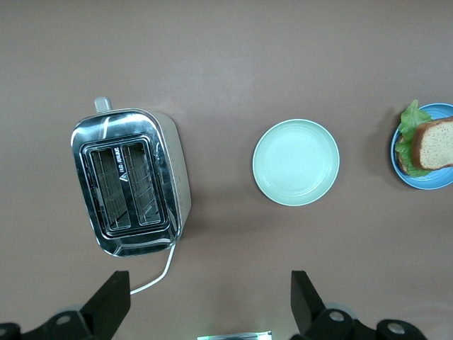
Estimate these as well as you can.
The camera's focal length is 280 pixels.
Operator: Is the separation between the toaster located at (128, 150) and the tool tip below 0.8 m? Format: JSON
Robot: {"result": true}
